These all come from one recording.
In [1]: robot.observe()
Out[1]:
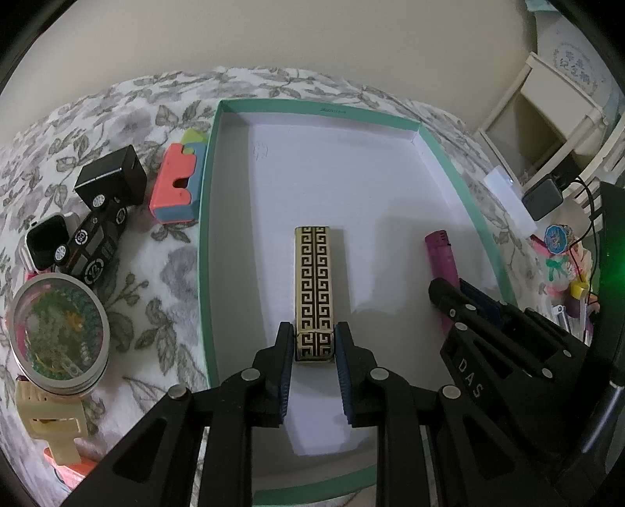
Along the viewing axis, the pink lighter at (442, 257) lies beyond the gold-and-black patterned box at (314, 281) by 0.031 m.
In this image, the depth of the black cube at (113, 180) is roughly 0.116 m.
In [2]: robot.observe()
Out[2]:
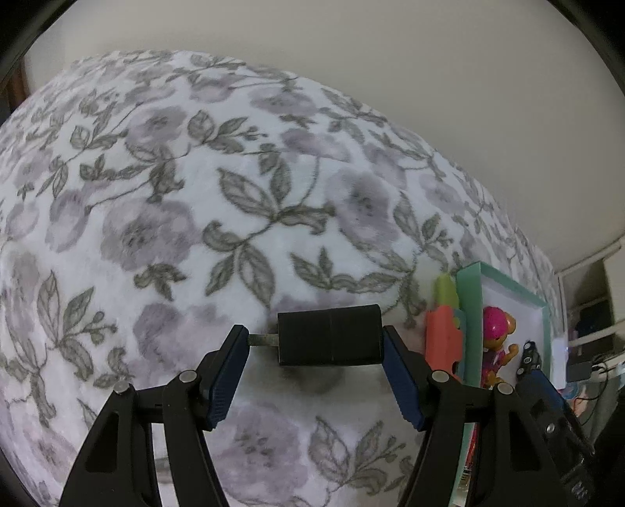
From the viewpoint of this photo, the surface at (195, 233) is 0.144 m away.
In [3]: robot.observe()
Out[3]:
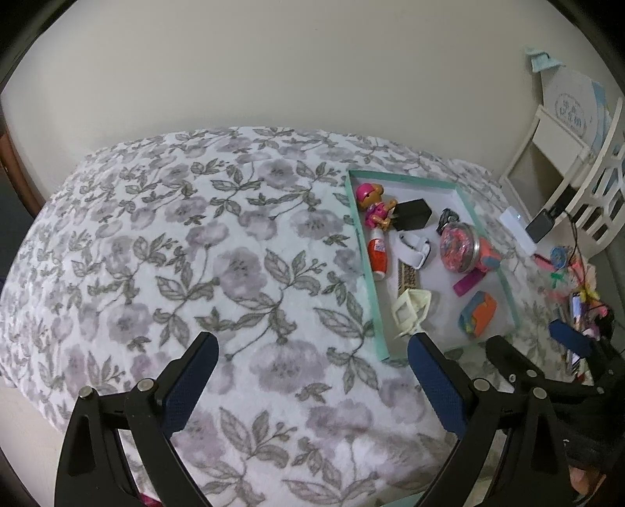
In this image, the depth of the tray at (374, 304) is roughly 0.258 m.
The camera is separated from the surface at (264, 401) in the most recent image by 0.215 m.
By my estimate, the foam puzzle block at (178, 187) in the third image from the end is 0.143 m from the camera.
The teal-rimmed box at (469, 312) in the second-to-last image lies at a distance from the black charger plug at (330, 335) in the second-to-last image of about 0.147 m.
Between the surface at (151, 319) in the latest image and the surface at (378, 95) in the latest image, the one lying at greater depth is the surface at (378, 95) in the latest image.
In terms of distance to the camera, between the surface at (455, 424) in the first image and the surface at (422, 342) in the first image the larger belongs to the surface at (422, 342) in the first image.
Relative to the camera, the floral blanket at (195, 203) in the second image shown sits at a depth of 0.151 m.
